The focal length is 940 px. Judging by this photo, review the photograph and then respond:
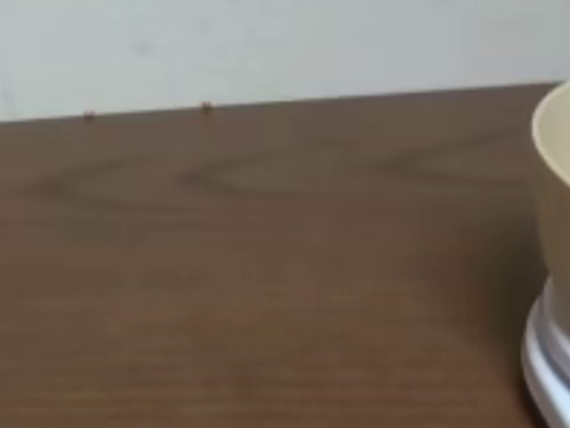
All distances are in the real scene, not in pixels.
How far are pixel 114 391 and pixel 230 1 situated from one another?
0.994ft

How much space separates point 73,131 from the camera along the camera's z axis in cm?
58.7

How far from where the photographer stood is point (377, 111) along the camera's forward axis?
2.002 ft

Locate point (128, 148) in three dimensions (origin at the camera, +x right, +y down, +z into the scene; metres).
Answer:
(-0.096, -0.039, 0.565)

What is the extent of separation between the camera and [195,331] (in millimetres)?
404

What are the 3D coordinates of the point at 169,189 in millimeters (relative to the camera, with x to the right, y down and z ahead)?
(-66, -13, 520)

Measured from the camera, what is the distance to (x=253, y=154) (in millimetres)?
556

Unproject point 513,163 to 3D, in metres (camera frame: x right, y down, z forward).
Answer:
(0.121, -0.027, 0.544)

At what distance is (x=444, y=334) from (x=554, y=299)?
0.186ft

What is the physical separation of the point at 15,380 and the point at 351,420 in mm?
135

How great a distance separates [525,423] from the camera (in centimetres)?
36.1

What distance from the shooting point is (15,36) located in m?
0.577

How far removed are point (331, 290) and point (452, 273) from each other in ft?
0.190

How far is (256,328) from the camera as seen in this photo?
1.336 feet

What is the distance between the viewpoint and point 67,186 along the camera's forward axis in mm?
519

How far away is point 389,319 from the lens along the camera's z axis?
0.416 meters

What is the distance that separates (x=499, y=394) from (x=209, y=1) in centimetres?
32.0
